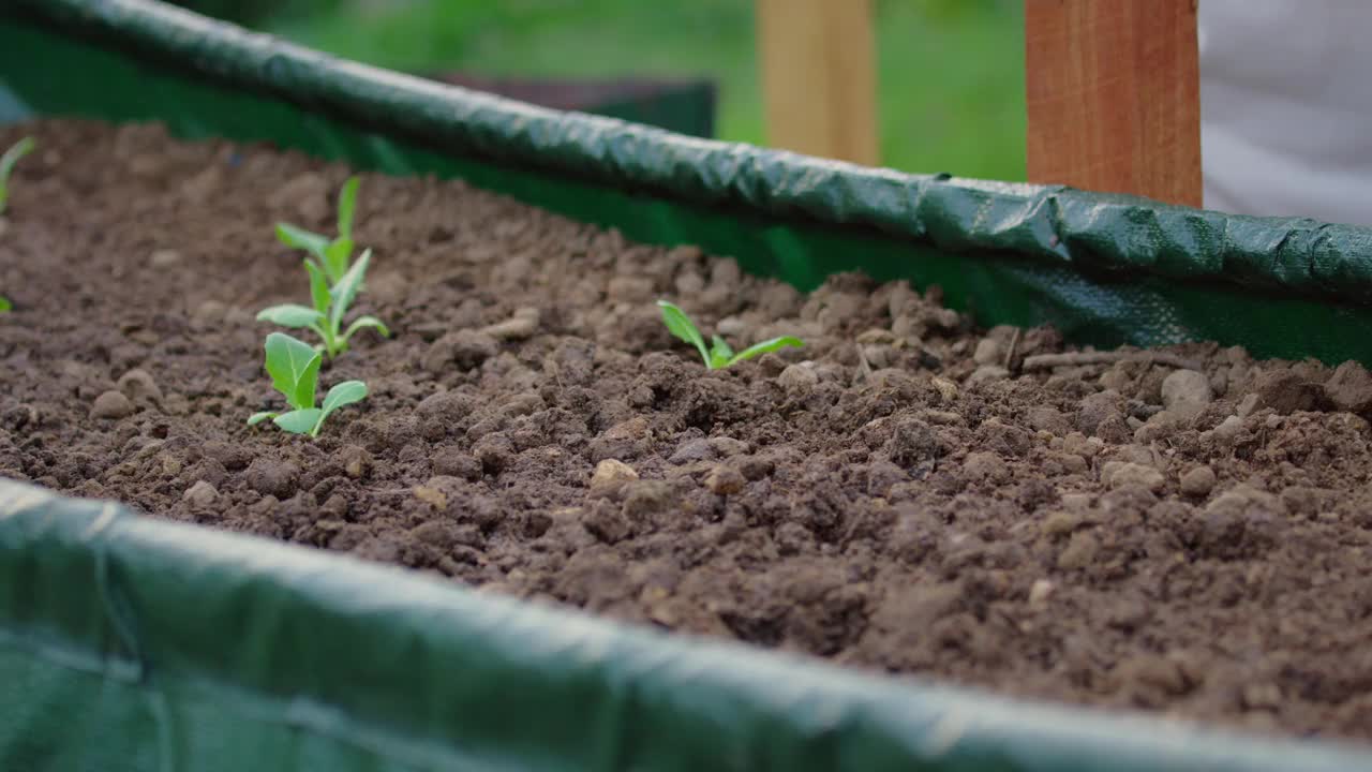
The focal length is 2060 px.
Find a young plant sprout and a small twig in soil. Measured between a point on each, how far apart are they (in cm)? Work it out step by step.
Young plant sprout: pixel (718, 343), depth: about 114.3 cm
Small twig in soil: pixel (1107, 360), depth: about 112.0 cm
Offset across the image: about 21.2 cm
Depth offset = 114.3 - 112.0 = 2.3 cm
Total distance = sqrt(offset across the image^2 + depth offset^2) = sqrt(21.2^2 + 2.3^2) = 21.3 cm
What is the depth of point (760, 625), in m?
0.88
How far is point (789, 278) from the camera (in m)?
1.28
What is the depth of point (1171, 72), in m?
1.20
